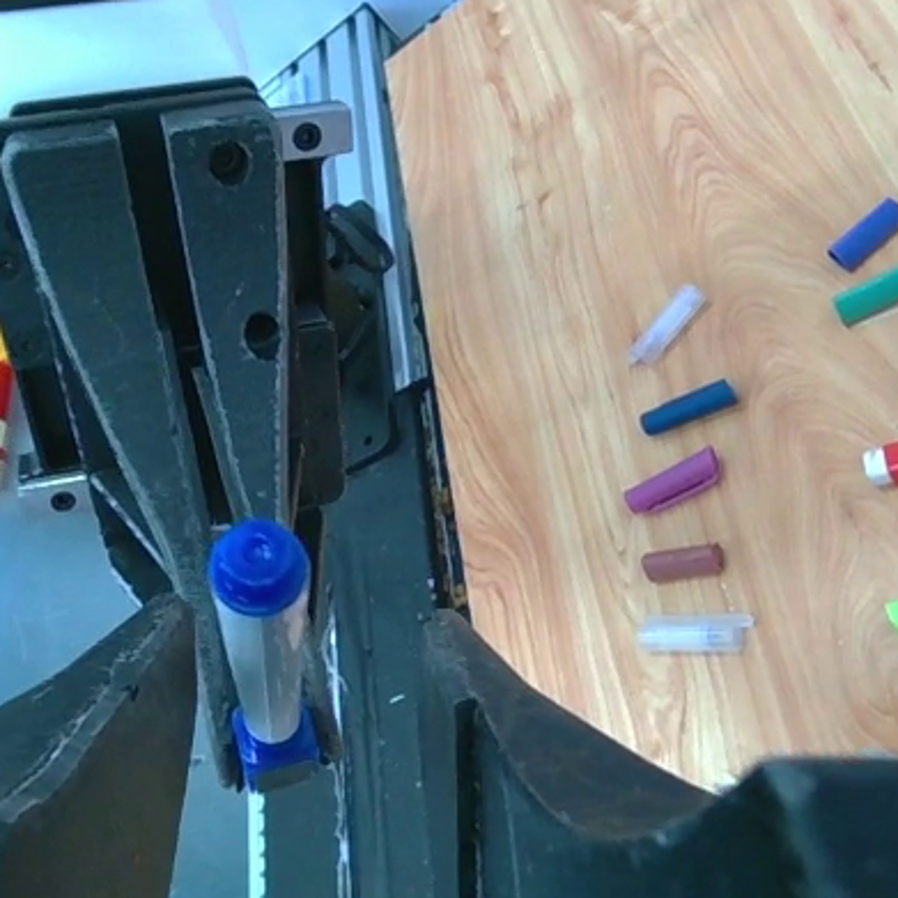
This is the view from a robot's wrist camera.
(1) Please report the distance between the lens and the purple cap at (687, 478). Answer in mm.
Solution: 412 mm
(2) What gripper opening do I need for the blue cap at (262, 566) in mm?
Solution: 10 mm
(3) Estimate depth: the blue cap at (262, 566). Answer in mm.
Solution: 101 mm
